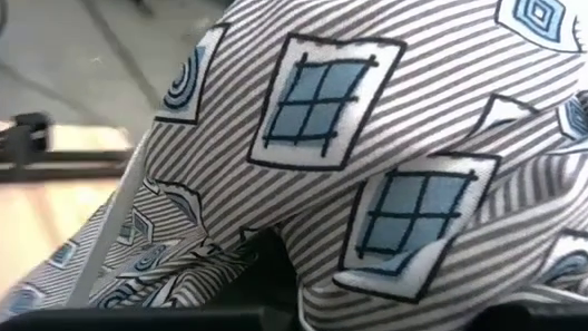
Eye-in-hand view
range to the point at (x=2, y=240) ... 23.8 in.
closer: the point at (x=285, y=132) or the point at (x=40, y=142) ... The point at (x=285, y=132).
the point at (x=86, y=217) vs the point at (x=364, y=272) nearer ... The point at (x=364, y=272).
